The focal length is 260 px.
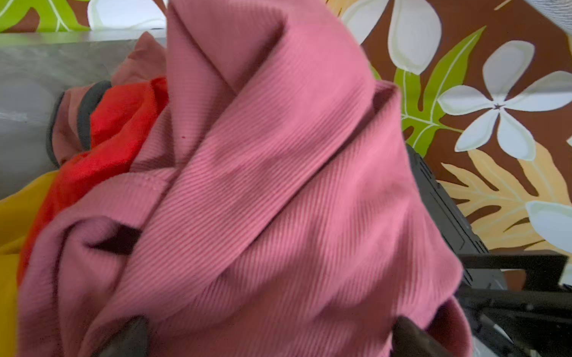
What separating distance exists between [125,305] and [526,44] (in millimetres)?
490

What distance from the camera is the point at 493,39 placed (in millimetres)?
369

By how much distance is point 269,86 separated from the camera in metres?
0.09

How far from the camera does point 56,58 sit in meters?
0.26

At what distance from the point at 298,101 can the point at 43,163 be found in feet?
0.78

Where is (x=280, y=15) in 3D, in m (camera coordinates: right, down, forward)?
(-0.002, -0.052, 0.089)

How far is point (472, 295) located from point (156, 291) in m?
0.16

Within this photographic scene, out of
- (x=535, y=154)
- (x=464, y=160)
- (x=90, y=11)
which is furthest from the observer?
(x=464, y=160)

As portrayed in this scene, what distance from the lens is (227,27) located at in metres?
0.09

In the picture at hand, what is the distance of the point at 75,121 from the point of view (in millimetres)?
194

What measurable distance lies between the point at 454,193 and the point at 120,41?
55.4cm

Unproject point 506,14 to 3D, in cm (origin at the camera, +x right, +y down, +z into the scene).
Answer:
(28.0, -19.6, 35.4)

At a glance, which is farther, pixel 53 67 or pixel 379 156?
pixel 53 67

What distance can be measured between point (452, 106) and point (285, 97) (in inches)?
16.98

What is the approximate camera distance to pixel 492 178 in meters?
0.42

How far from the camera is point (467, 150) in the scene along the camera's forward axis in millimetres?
431

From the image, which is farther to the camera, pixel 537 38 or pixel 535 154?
pixel 535 154

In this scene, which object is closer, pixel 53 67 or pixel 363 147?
pixel 363 147

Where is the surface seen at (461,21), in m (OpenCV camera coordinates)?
(0.244, -0.205, 0.383)

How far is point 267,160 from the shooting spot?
0.293ft

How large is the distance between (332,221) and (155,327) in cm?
6.8

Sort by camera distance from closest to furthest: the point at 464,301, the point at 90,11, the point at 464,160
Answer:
the point at 464,301, the point at 90,11, the point at 464,160

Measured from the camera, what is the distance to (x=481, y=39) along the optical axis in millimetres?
376
